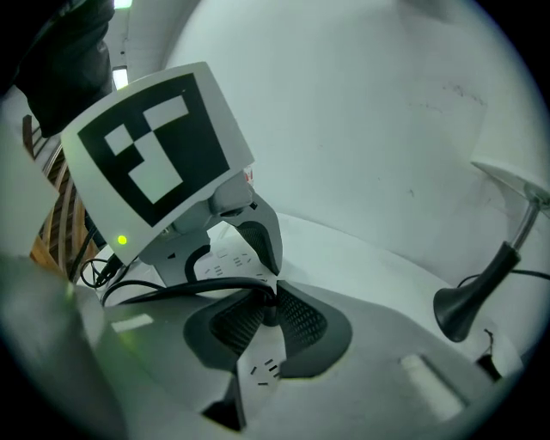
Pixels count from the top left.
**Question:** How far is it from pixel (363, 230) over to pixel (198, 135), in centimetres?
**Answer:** 29.4 centimetres

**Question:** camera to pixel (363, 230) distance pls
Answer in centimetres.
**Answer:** 23.6 centimetres

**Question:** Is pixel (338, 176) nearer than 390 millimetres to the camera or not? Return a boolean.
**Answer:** true

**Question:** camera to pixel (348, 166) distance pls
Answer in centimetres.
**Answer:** 21.1 centimetres

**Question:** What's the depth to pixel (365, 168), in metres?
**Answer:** 0.192 metres

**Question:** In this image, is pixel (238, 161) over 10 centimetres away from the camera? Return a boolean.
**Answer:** false

